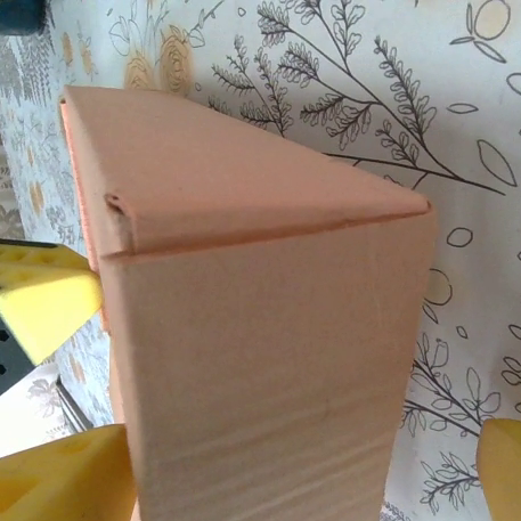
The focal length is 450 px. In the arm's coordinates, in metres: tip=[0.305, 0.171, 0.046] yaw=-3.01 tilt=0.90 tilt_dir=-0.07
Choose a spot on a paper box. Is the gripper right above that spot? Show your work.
Paper box: at (263, 265)
Going straight down, the gripper lands at: (310, 442)
Gap right in the image ~ 0.013 m (measured parallel to the ground, though from here the point appears left of the landing spot)
Gap up in the image ~ 0.044 m
Image right, in the arm's axes = (cos(yaw), sin(yaw)) = (cos(-3.01), sin(-3.01)) = (-0.991, -0.131)
Image up, in the arm's axes = (-sin(yaw), cos(yaw)) = (0.131, -0.991)
Move = gap right * image right + gap up * image up = 0.013 * (-0.991, -0.131) + 0.044 * (0.131, -0.991) = (-0.007, -0.045) m
New position = tip + move = (0.305, 0.171) + (-0.007, -0.045) = (0.298, 0.126) m
Distance to move = sqrt((-0.007)**2 + (-0.045)**2) = 0.046 m
Lined up (within 0.02 m)? 0.046 >= 0.02, so no
